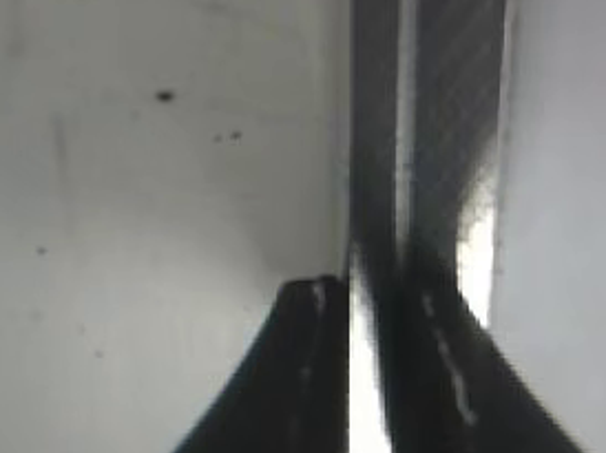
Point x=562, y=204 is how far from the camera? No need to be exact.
0.12 meters.

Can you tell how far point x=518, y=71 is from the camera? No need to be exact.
0.11 meters.

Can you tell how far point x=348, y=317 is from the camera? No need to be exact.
0.12 meters.

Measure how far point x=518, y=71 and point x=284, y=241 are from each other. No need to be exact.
0.03 meters.

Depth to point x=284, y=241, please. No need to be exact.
0.12 meters.

